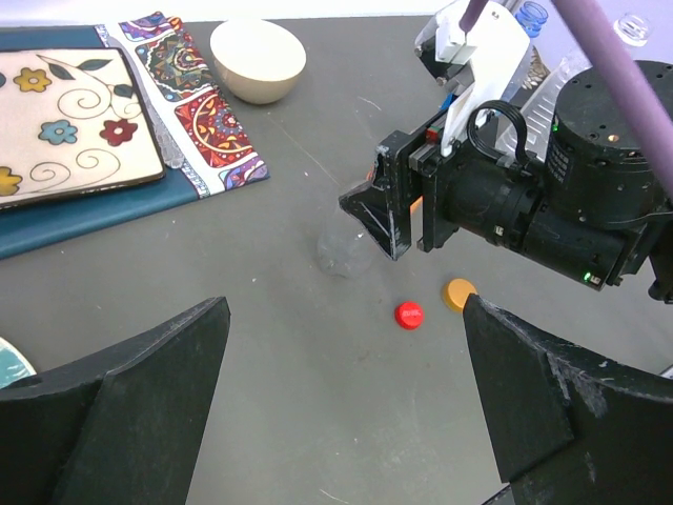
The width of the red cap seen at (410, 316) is 3.0 cm.
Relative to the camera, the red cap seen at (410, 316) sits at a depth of 44.5 cm.
